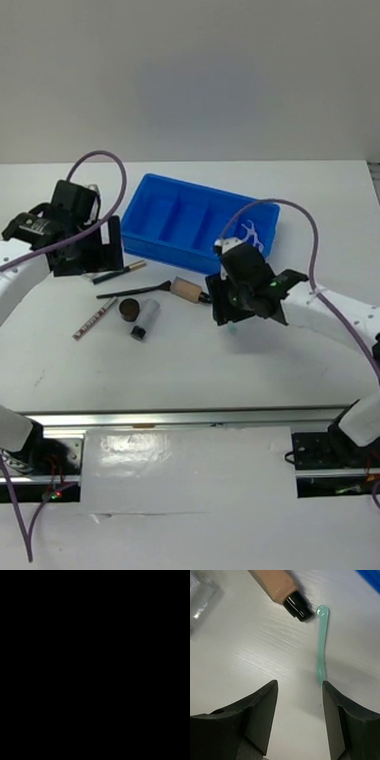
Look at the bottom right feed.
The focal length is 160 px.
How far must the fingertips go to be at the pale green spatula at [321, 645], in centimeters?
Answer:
6.7 centimetres
